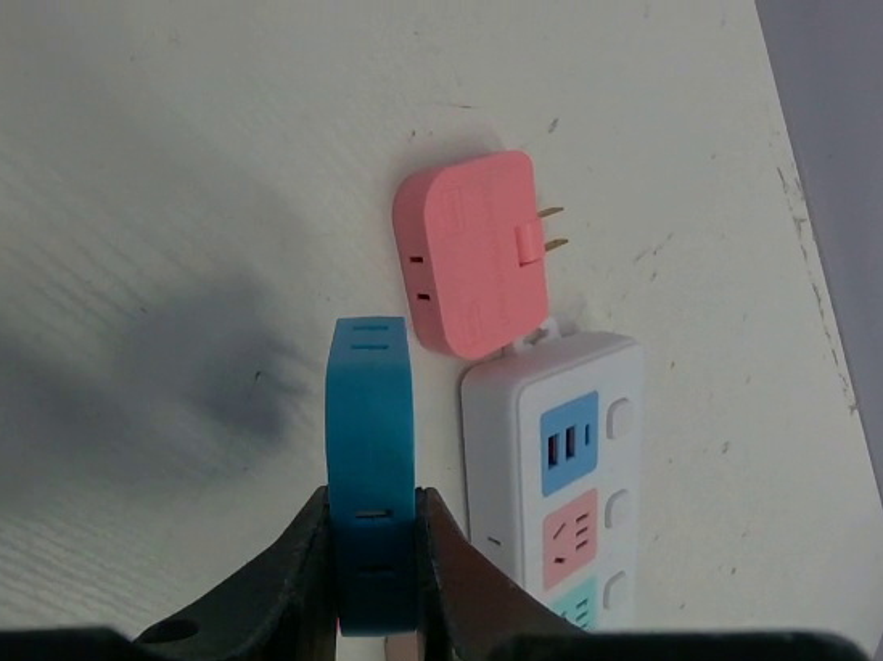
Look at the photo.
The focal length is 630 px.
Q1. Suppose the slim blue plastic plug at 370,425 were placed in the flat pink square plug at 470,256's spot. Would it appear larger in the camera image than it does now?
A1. No.

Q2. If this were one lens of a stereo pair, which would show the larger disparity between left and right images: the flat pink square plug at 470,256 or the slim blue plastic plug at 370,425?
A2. The slim blue plastic plug.

